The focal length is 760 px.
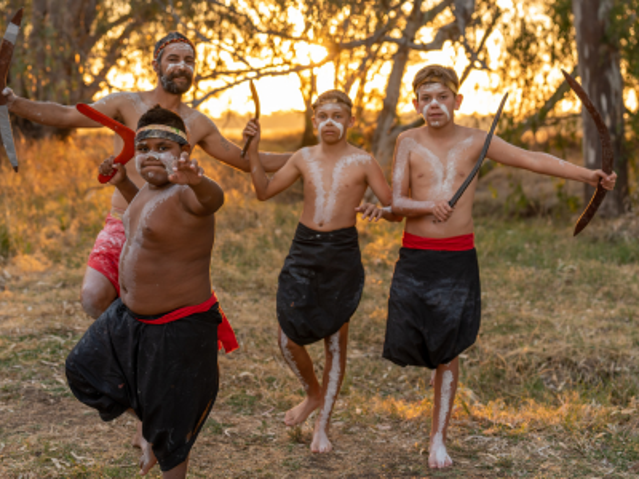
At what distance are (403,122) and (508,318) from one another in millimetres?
4797

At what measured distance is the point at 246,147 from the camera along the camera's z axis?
11.6ft

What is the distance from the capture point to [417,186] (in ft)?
11.5

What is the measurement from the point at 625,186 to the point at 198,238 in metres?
8.37

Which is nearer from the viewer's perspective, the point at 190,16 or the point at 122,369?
the point at 122,369

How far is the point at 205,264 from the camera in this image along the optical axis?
2.79 metres

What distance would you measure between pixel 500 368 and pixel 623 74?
624cm

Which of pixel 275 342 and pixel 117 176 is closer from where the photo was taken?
pixel 117 176

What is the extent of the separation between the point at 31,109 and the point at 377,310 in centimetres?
345

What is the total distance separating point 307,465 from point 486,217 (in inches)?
312

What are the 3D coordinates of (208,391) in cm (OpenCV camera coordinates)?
(-41, 56, 276)

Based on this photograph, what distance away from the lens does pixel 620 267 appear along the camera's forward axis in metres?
7.62

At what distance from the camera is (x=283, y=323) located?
11.8 feet

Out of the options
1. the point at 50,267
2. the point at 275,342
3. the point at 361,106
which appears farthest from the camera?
the point at 361,106

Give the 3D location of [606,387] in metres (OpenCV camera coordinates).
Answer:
(1.75, 0.90, 4.67)

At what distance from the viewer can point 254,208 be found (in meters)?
9.63

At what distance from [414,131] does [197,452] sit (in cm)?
187

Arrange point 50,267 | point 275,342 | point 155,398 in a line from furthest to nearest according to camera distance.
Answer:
point 50,267, point 275,342, point 155,398

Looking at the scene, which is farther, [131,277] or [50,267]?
[50,267]

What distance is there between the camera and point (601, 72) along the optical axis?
9468mm

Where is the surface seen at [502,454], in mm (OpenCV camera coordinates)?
(883, 1039, 3680)

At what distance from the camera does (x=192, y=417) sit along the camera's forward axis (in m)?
2.69

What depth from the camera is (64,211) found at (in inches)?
376
